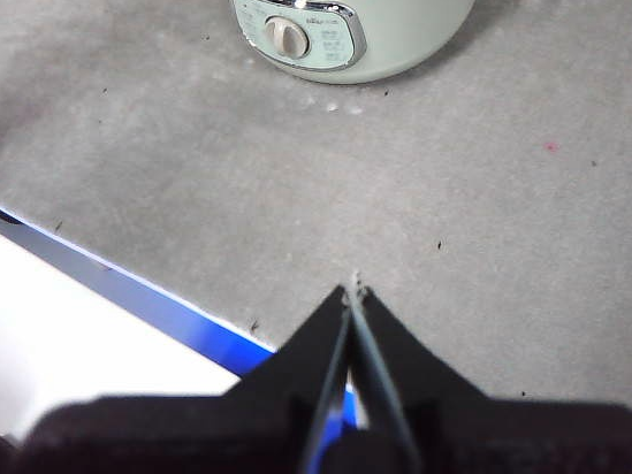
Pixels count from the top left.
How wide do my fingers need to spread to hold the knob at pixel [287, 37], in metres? roughly 0.040 metres
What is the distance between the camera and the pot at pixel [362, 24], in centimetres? roughly 42.1 centimetres
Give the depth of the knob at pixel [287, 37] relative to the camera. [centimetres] roughly 42.9 centimetres
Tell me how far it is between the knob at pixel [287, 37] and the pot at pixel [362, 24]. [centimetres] roughly 6.3 centimetres
